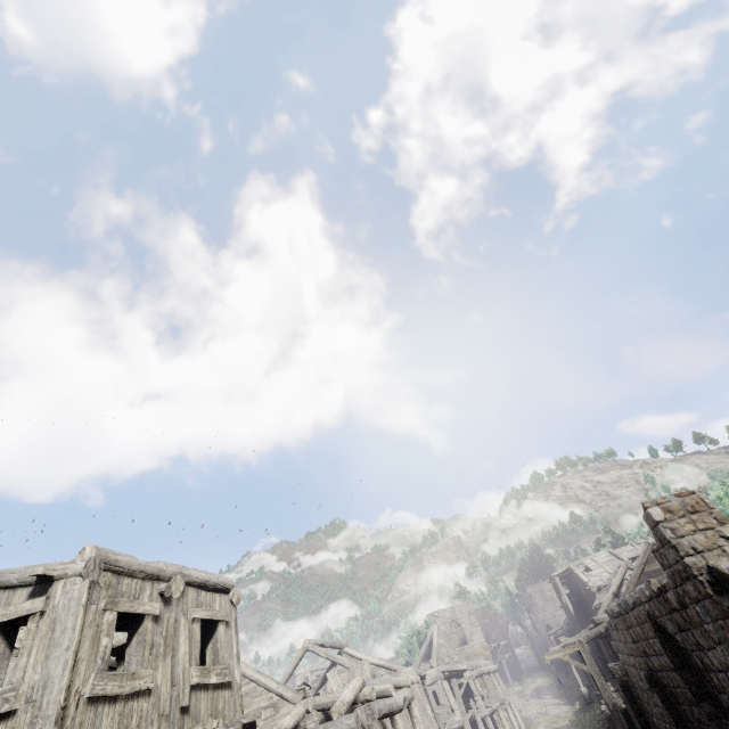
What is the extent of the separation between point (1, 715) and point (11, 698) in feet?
0.97

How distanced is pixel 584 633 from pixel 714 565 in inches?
1011

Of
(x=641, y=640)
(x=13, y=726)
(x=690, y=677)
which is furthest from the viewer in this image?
(x=641, y=640)

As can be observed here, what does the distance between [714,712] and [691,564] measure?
6.64m

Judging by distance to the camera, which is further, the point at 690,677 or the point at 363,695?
the point at 363,695

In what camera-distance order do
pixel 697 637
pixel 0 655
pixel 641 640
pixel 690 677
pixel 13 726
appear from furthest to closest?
pixel 641 640, pixel 690 677, pixel 697 637, pixel 0 655, pixel 13 726

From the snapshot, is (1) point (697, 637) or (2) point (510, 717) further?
(2) point (510, 717)

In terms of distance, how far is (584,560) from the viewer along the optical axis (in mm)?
41344

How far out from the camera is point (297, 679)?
45062mm

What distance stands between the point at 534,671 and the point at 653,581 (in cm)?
6923

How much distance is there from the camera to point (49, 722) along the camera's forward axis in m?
5.28

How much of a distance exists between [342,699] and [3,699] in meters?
9.77

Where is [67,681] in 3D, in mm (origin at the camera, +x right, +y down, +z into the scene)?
(-4620, 4940, 5676)

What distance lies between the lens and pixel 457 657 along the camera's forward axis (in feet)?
115

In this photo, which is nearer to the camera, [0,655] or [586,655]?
[0,655]

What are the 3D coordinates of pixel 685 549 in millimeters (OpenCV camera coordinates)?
(6921, 3995, 7867)

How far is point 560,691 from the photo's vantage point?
44125 millimetres

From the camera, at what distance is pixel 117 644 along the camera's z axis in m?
10.2

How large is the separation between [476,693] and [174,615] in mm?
30108

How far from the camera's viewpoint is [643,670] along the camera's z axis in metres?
13.8

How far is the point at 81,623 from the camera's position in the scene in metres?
6.22

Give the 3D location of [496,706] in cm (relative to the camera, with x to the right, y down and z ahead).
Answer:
(980, 2549, 2714)

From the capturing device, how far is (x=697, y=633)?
8969 mm
